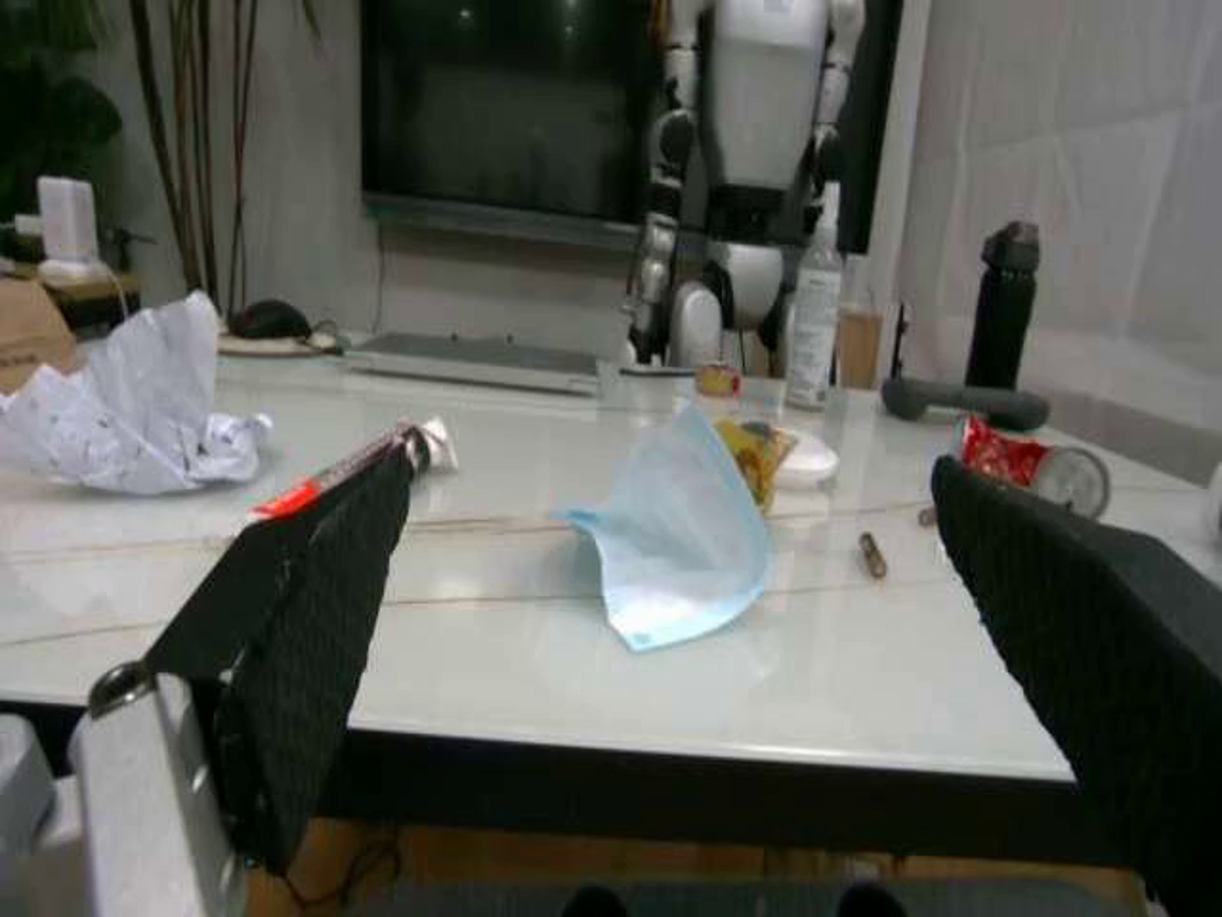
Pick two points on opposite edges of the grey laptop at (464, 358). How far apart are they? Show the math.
Actual size ≈ 29.7 cm
Edges: (360, 347), (595, 372)
Size in the image = sqrt((595 - 360)^2 + (372 - 347)^2) = 236 px
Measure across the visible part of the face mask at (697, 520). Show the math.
Actual size ≈ 8.4 cm
Edges: (602, 568), (749, 495)
Size in the image = sqrt((749 - 602)^2 + (568 - 495)^2) = 164 px
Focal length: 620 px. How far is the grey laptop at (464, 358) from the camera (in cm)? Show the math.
Depth = focal length * actual size / size in the image = 620 * 29.7 / 236 = 78.0 cm
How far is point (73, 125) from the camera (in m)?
2.115
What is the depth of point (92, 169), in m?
2.379
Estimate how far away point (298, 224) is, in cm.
248.5
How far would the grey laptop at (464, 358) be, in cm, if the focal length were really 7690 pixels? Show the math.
Depth = focal length * actual size / size in the image = 7690 * 29.7 / 236 = 967.8 cm
